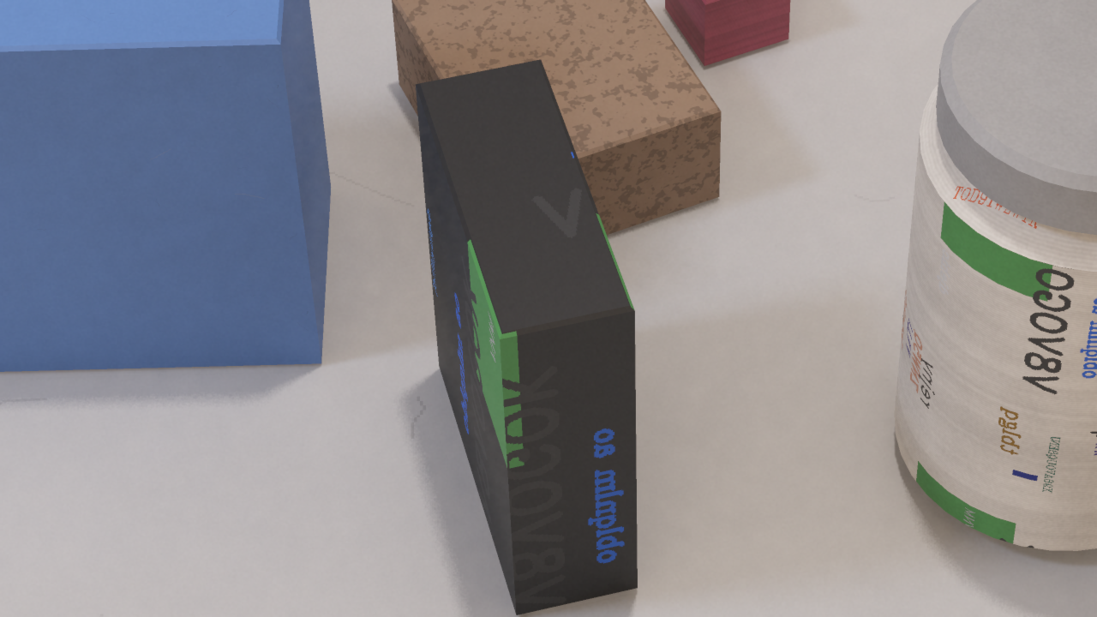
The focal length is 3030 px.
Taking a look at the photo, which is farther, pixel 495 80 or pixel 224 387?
pixel 224 387

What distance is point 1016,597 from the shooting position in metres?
0.618

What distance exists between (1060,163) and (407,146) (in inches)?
8.10

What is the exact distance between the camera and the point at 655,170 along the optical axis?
0.679 meters

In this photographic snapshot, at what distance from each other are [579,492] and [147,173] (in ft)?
0.366

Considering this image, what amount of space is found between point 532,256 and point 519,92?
44mm

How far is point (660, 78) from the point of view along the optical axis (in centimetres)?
68.1

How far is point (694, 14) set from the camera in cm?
71.7

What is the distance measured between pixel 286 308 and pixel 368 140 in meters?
0.074

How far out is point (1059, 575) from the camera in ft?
2.040

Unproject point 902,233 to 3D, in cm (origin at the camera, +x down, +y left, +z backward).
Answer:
(-1.7, -8.0, -68.7)

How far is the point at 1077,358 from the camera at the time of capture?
0.574 m

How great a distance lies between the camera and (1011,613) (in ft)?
2.020

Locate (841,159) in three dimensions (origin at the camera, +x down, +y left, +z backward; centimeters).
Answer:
(-3.4, -6.8, -70.3)

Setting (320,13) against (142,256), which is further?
(320,13)

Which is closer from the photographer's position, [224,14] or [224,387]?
[224,14]

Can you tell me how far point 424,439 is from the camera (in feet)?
2.134
